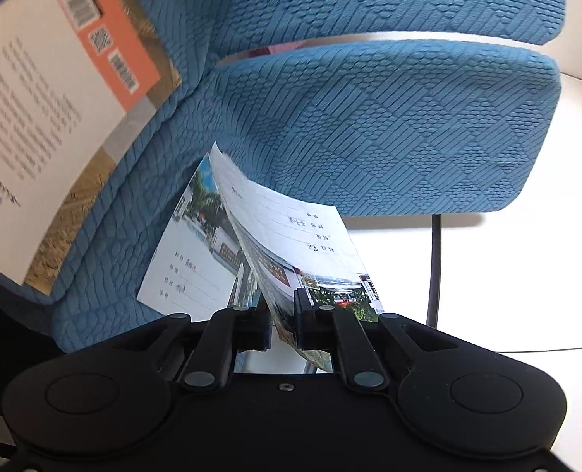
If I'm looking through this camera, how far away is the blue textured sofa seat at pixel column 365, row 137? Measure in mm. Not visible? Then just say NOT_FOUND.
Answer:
approximately 421mm
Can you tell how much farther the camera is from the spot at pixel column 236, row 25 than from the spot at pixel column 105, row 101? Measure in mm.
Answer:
approximately 139mm
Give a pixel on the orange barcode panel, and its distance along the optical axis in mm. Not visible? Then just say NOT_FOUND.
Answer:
column 114, row 54, 160mm
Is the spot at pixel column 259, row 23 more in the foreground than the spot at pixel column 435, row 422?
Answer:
no
